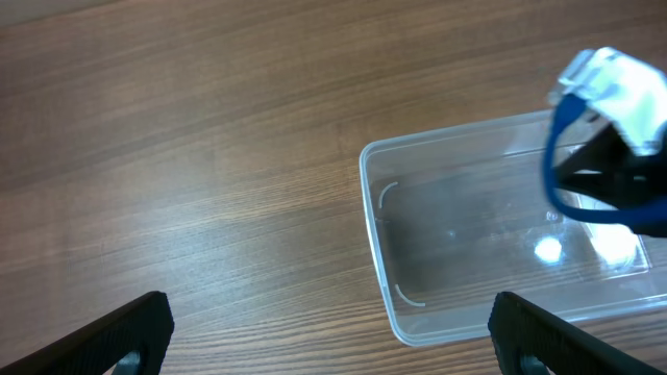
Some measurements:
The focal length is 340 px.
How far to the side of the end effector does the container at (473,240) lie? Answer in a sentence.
The left/right displacement of the container at (473,240) relative to the tool tip is 6.4 inches right.

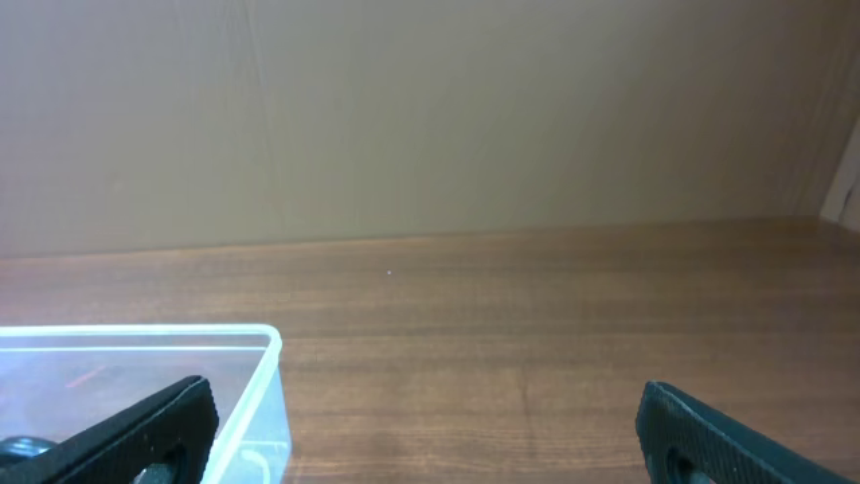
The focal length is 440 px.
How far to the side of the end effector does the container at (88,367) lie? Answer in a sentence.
The left/right displacement of the container at (88,367) relative to the tool tip is 9.6 inches left.

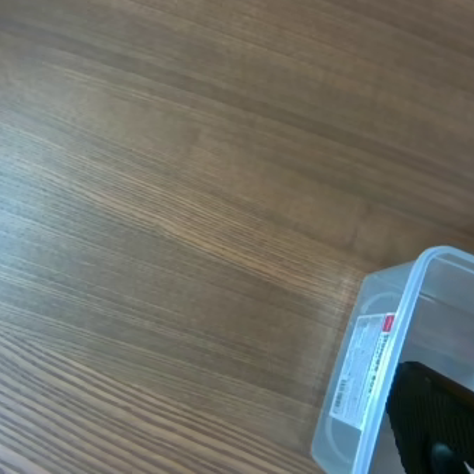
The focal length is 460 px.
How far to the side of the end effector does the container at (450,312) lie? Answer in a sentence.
The left/right displacement of the container at (450,312) relative to the tool tip is 9.4 inches right.

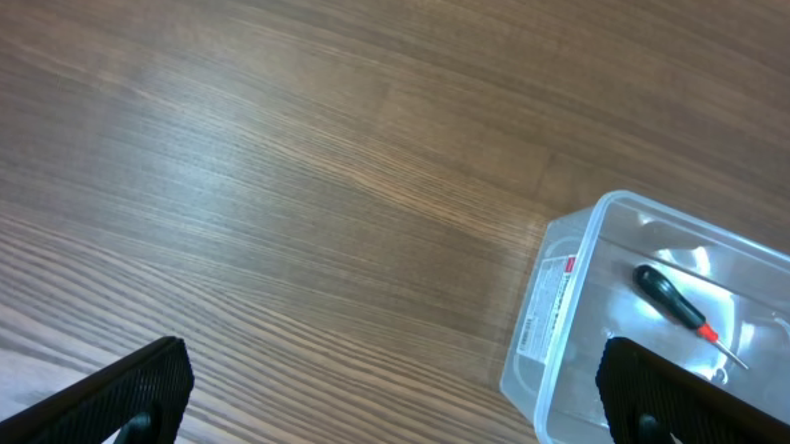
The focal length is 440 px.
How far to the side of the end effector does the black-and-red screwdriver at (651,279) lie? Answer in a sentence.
The left/right displacement of the black-and-red screwdriver at (651,279) relative to the tool tip is 8.9 inches right.

